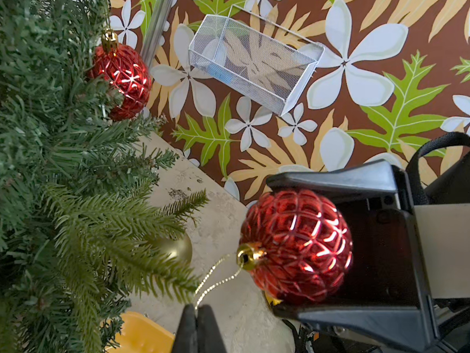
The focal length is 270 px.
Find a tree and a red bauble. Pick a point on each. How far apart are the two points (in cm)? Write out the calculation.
Tree: pixel (23, 254), depth ~ 16.3 cm
Red bauble: pixel (296, 243), depth ~ 11.8 cm
Offset in the image plane ~ 15.0 cm
Depth offset = 16.3 - 11.8 = 4.5 cm
Straight-line distance = sqrt(offset in the image plane**2 + depth offset**2) = sqrt(15.0**2 + 4.5**2) = 15.7 cm
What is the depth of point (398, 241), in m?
0.158
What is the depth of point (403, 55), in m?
0.554
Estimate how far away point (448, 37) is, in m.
0.515
